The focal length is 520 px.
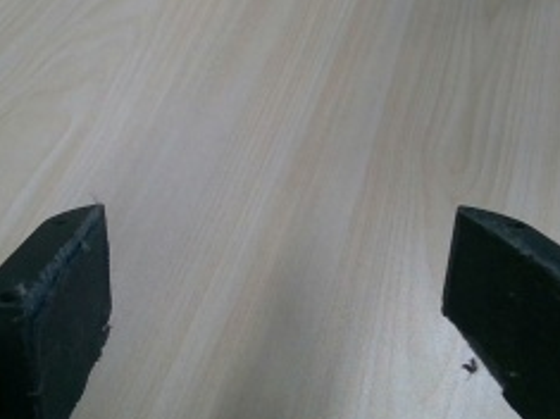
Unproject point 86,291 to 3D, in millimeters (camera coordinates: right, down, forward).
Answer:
(-33, 14, 84)

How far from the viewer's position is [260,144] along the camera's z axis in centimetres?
22.0

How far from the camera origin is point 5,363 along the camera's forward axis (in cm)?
6.6

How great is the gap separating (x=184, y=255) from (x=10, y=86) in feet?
0.384

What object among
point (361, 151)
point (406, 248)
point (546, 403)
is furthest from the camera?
point (361, 151)

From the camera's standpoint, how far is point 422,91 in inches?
9.68

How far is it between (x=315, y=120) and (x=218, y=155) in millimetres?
47

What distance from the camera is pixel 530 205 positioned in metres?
0.218

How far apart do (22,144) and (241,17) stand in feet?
0.407

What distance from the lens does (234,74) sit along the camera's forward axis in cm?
24.0

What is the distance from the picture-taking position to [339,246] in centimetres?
19.9

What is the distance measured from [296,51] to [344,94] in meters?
0.034

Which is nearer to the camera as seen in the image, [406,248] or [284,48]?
[406,248]

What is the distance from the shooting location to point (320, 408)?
16.7cm

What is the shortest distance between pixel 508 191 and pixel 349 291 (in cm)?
8.4

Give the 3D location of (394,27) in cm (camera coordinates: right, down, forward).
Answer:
(5.7, -9.2, 26.7)

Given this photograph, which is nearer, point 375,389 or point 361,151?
point 375,389

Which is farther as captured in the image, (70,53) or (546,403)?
(70,53)

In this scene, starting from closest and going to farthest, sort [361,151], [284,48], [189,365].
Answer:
[189,365]
[361,151]
[284,48]

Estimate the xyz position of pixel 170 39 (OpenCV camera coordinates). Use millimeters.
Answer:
(-54, -83, 248)

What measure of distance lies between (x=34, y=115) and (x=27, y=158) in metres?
0.023

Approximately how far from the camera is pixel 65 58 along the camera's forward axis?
9.24 inches

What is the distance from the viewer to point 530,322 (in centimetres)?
8.3
